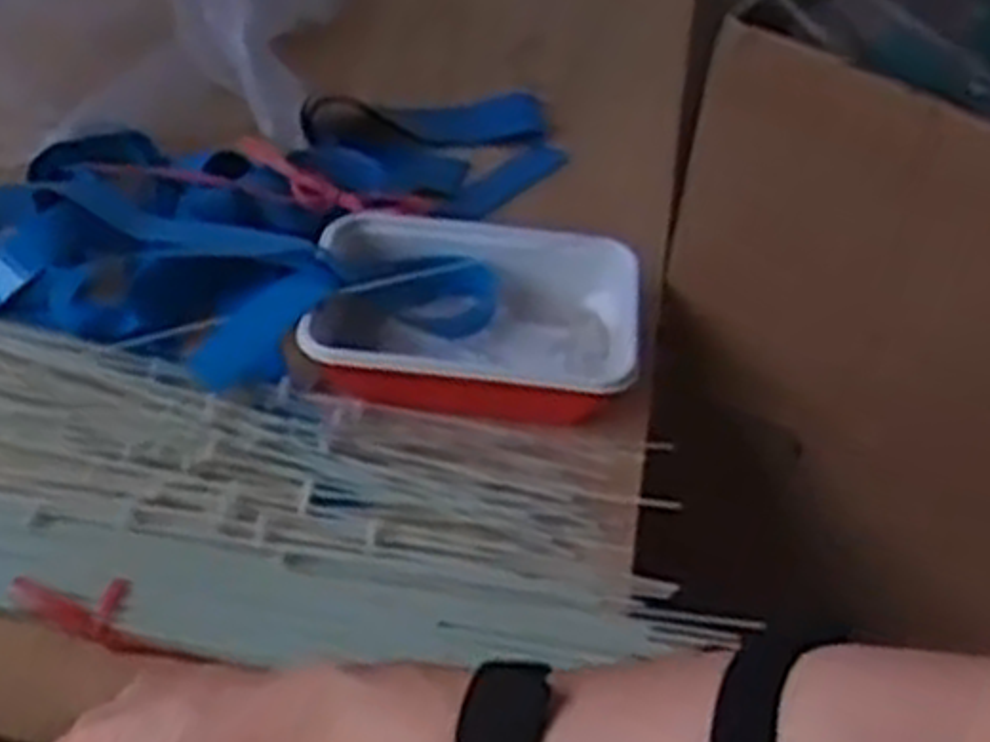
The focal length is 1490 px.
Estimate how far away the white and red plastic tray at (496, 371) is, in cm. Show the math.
Endpoints: (300, 321), (643, 356)
Physical span: about 18.1 cm
Span in the image = sqrt((643 - 300)^2 + (356 - 321)^2) = 345 px
Depth = focal length * physical span / span in the image = 1490 * 18.1 / 345 = 78.2 cm
